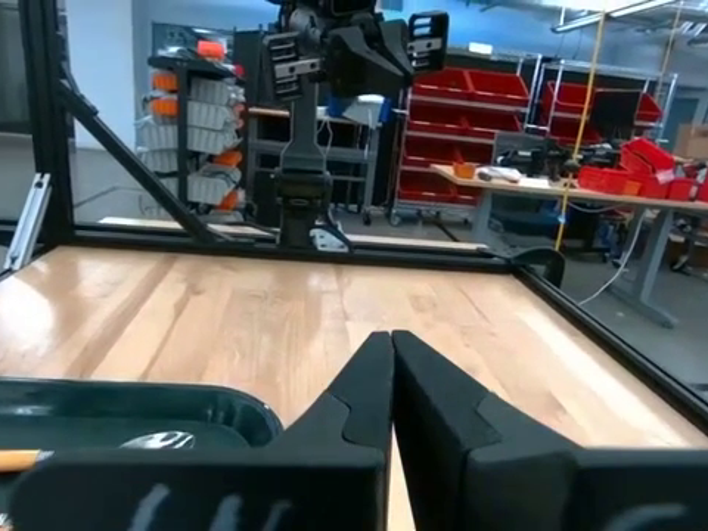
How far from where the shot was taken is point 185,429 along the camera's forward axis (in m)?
0.35

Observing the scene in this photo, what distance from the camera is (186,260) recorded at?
68.7 centimetres

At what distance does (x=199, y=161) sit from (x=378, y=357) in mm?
2798

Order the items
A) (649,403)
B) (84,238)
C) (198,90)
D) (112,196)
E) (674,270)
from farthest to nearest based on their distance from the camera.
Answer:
(674,270)
(112,196)
(198,90)
(84,238)
(649,403)

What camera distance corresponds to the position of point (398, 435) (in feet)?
0.30

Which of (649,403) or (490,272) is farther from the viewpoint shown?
(490,272)

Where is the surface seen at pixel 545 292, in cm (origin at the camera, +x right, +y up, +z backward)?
(27.8, -4.0, -70.4)

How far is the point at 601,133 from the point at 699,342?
1.75 metres

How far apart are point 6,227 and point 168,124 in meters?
1.92

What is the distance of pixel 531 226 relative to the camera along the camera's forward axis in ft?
10.71

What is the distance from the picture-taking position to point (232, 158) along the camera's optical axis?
10.060ft

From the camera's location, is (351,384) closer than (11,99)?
Yes

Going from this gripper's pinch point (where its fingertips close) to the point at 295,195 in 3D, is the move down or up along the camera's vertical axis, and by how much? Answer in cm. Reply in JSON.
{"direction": "up", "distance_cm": 12.4}

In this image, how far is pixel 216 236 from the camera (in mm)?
726

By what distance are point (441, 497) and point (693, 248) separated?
4.62 m

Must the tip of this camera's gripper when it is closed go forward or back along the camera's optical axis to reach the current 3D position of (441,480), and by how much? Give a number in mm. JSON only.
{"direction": "back", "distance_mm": 41}

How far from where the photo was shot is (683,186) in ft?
8.35

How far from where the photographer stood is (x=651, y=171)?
2531 mm

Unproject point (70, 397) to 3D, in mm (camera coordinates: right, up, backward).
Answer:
(-212, -98, -347)

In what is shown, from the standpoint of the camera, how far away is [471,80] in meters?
4.12

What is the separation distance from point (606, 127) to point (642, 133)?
855 millimetres

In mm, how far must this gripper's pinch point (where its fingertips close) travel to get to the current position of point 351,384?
33

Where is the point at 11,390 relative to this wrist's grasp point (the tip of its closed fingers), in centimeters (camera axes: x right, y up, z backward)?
(-26.1, -7.3, -23.3)

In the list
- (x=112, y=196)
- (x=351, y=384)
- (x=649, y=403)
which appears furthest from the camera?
(x=112, y=196)

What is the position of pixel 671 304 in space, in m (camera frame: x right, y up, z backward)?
(2.067, -0.255, -3.147)

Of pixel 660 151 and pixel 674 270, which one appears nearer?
pixel 660 151

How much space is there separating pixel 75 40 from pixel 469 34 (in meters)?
3.82
